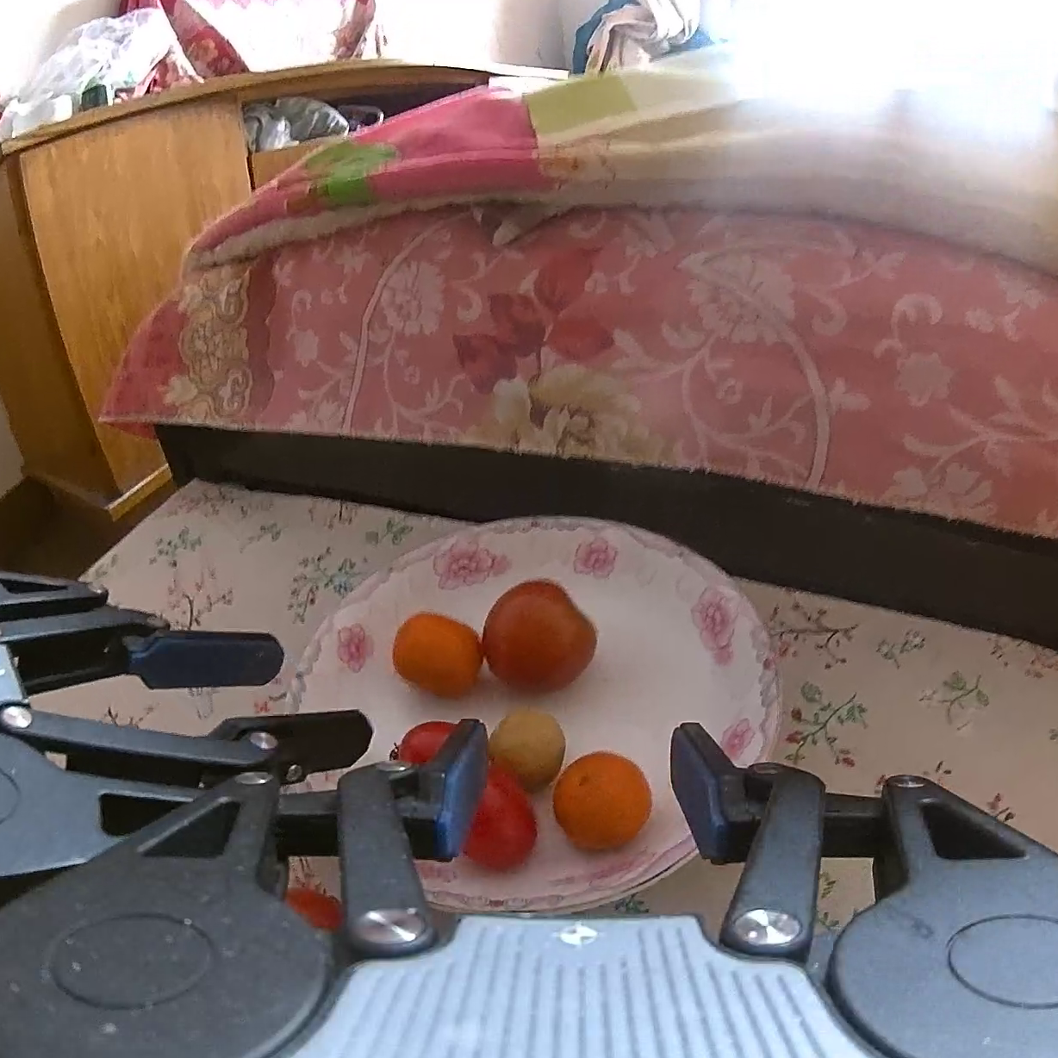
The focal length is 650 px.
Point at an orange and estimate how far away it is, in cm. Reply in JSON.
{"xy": [602, 799], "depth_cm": 19.1}
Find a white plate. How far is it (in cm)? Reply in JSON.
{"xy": [683, 651], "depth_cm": 25.7}
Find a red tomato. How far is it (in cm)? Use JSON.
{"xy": [501, 834], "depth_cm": 19.0}
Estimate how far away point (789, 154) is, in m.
0.203
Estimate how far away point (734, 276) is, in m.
0.239
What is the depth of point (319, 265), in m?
0.318
